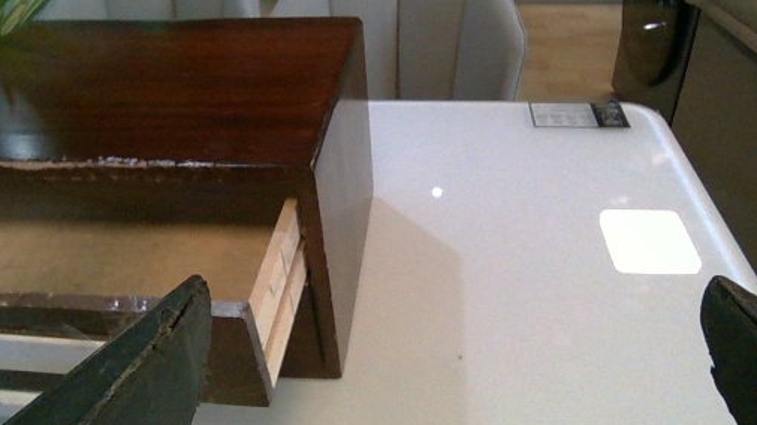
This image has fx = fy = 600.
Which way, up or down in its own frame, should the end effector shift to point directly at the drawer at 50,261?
Down

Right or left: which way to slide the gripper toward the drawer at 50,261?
Left

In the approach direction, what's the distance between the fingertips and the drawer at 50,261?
25.5 centimetres

